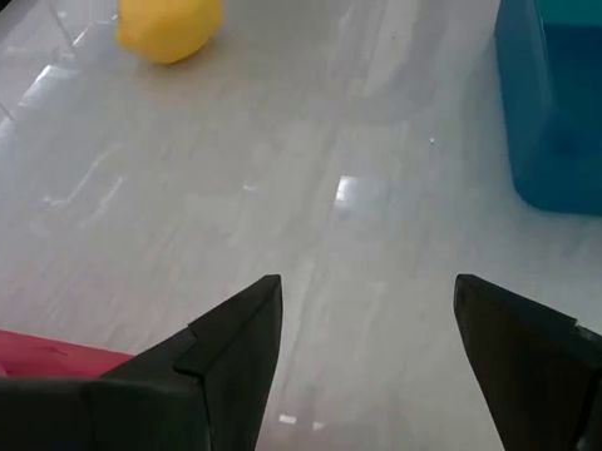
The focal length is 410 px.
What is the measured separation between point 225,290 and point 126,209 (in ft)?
0.254

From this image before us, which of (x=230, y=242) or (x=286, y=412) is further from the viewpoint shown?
(x=230, y=242)

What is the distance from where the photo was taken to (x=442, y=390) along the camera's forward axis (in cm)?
17.5

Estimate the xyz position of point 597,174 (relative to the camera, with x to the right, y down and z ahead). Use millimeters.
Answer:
(136, -23, 176)

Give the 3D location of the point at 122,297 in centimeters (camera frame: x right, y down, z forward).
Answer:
(-8.8, 3.6, 20.8)

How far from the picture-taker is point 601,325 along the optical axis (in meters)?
0.182

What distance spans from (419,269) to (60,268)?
7.29 inches

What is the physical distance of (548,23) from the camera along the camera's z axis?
0.936ft

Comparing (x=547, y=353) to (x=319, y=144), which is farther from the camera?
(x=319, y=144)

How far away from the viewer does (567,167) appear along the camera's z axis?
17.7cm

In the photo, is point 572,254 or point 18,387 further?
point 572,254

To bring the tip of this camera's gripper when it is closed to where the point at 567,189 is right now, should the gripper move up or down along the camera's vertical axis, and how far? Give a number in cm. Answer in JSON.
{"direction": "up", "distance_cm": 3.8}

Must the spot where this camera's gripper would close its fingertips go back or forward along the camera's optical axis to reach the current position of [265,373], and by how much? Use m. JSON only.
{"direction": "back", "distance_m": 0.017}

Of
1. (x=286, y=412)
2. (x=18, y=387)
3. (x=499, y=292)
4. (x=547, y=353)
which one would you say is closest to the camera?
(x=18, y=387)

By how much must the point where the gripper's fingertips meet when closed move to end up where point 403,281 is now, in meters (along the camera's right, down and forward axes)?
(0.033, 0.008, 0.093)

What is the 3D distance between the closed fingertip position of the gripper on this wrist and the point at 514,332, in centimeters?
4.1

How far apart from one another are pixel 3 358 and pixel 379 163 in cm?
20.2

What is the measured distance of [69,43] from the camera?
1.022 ft

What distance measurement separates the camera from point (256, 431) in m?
0.088

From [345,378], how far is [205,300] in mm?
78

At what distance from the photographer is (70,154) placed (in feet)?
0.844

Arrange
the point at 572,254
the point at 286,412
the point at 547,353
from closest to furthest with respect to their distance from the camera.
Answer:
the point at 547,353, the point at 286,412, the point at 572,254

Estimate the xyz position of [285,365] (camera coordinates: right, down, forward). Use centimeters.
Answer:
(-0.7, 6.4, 18.6)

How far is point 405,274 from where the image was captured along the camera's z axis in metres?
0.203

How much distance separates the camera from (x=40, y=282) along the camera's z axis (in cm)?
21.5

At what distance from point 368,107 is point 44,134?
0.205m

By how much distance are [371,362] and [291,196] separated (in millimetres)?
100
